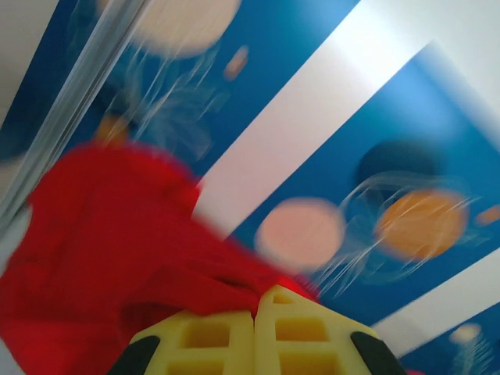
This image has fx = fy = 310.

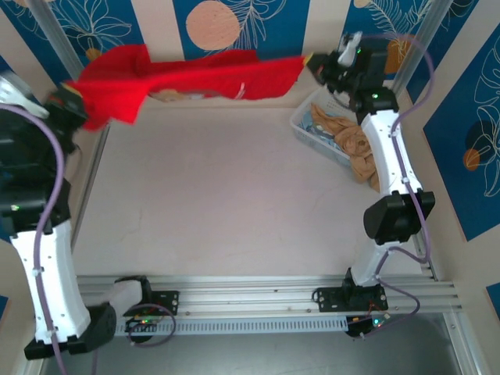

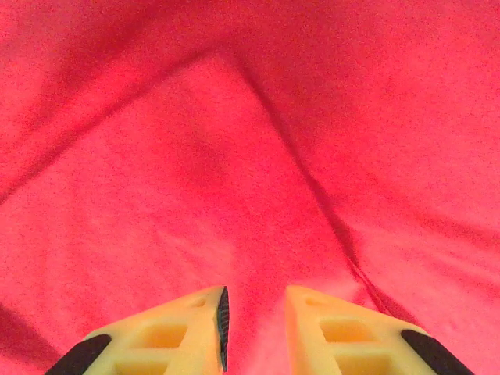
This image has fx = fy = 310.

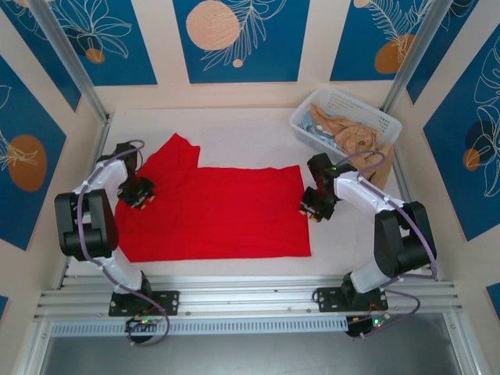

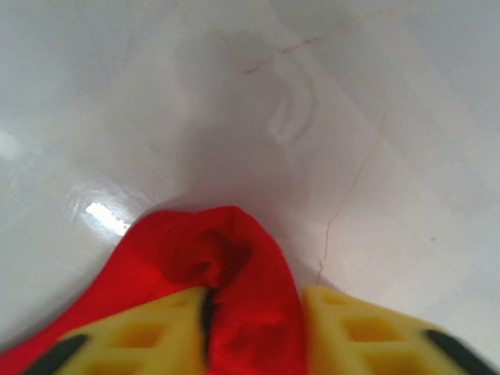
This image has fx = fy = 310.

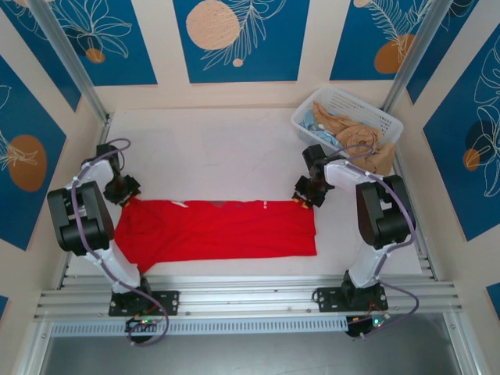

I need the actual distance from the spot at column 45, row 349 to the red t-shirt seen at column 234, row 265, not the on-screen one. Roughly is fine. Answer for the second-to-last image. About 7 centimeters
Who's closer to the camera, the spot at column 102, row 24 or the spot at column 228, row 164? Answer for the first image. The spot at column 102, row 24
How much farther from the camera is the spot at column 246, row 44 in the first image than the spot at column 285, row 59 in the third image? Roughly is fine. 41 centimeters
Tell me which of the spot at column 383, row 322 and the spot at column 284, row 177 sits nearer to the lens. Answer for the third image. The spot at column 383, row 322
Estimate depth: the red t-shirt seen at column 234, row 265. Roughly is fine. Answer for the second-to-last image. About 9 centimeters
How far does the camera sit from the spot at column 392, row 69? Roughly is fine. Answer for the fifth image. About 10 centimeters
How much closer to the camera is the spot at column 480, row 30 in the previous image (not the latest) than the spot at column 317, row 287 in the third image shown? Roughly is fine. 4 centimeters
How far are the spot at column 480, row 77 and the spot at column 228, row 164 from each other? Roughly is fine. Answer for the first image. About 45 centimeters
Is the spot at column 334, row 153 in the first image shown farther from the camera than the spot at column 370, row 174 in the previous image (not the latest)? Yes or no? Yes
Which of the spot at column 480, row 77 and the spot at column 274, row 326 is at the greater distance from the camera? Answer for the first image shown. The spot at column 480, row 77
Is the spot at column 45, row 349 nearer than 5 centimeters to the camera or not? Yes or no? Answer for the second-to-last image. No
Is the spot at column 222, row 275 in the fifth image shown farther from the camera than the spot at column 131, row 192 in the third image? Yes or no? No
